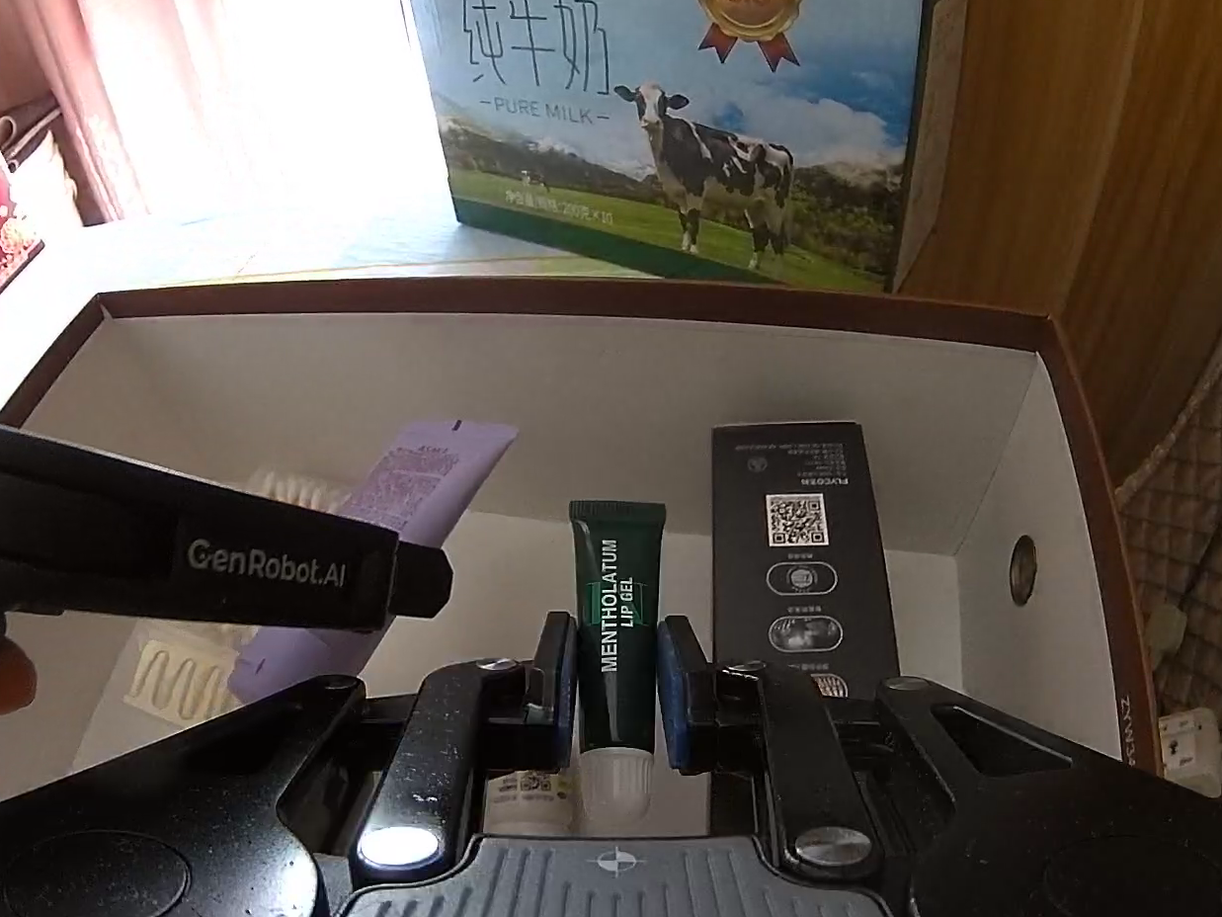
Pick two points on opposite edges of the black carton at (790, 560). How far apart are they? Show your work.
True size ≈ 4.4 cm
Edges: (713, 563), (884, 558)
Apparent size = √((884 - 713)² + (563 - 558)²) = 171 px
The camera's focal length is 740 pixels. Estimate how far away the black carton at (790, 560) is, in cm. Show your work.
Depth = focal length · true size / apparent size = 740 · 4.4 / 171 = 19.0 cm
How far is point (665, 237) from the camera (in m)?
0.38
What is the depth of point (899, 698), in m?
0.08
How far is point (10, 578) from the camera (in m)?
0.07
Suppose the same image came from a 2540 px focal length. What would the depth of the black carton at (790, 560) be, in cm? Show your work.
Depth = focal length · true size / apparent size = 2540 · 4.4 / 171 = 65.4 cm
